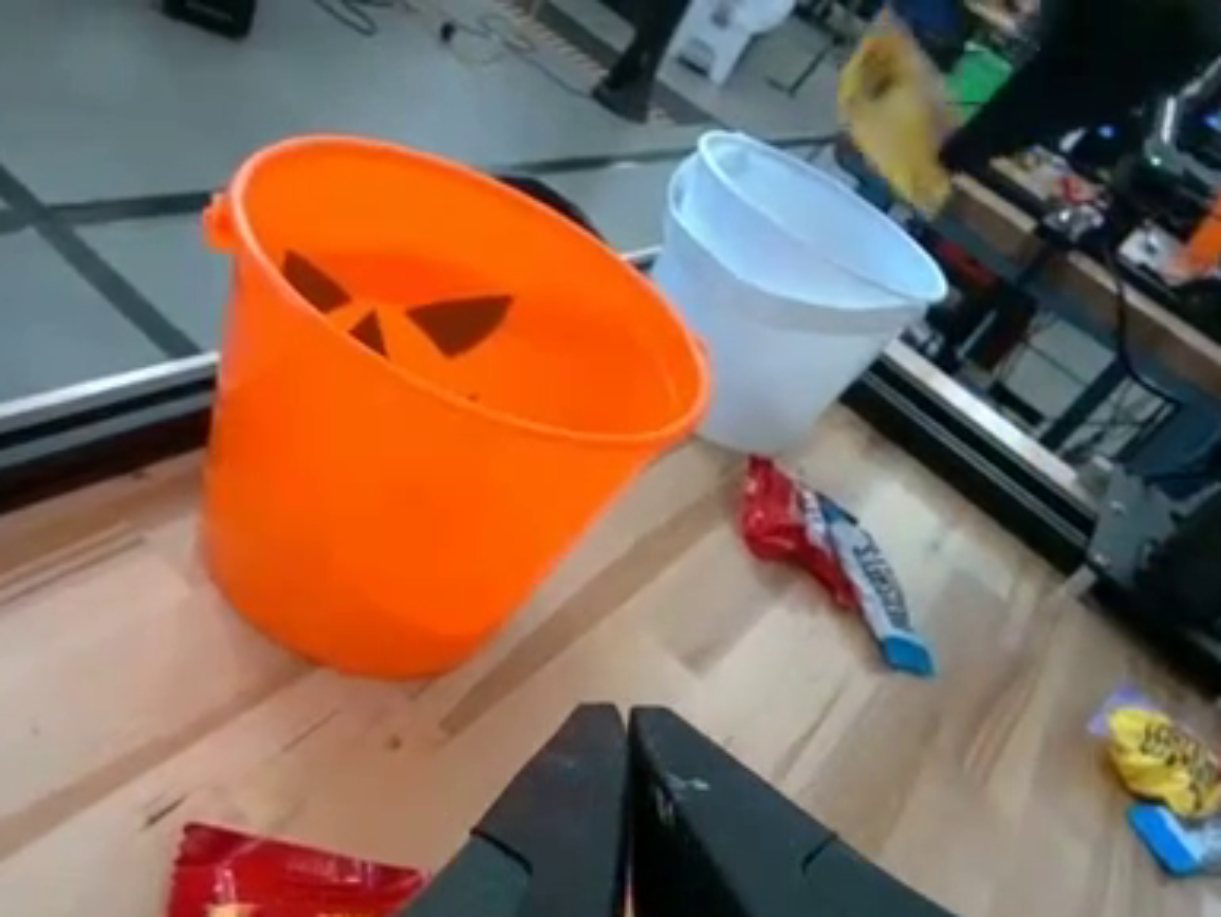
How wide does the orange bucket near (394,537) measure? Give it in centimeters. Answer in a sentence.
Measured across, the orange bucket near (394,537) comes to 13.2 centimetres.

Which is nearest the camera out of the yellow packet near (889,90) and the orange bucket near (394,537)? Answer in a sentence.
In the depth comparison of the yellow packet near (889,90) and the orange bucket near (394,537), the closer one is the orange bucket.

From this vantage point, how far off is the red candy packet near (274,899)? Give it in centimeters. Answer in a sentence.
From where the picture was taken, the red candy packet near (274,899) is about 25.3 centimetres away.

